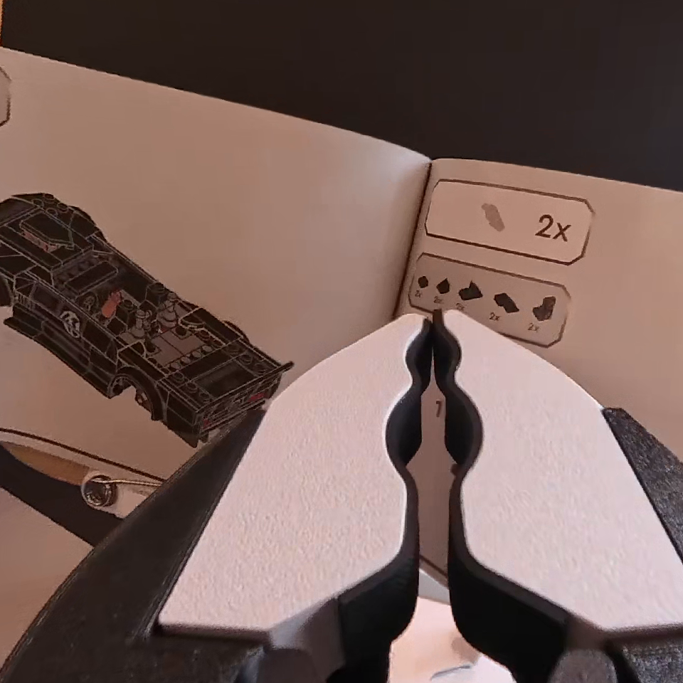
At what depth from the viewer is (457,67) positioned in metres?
0.17

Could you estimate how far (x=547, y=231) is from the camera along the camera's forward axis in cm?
14.5

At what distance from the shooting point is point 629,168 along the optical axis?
6.49 inches

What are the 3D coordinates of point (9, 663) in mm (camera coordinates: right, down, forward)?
(-34, 34, 67)

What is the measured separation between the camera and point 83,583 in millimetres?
74

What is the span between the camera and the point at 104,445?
0.21m

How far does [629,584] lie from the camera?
62mm

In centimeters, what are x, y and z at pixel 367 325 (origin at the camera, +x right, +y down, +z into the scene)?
(1.0, -0.5, 18.3)

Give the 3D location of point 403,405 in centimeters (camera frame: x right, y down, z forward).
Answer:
(1.2, 1.1, 9.7)

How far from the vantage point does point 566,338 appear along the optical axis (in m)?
0.14

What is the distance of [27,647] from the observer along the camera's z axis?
0.223 feet

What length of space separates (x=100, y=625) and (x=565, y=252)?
12.6cm

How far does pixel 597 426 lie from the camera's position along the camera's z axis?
0.09 metres

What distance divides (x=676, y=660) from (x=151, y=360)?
17.1cm
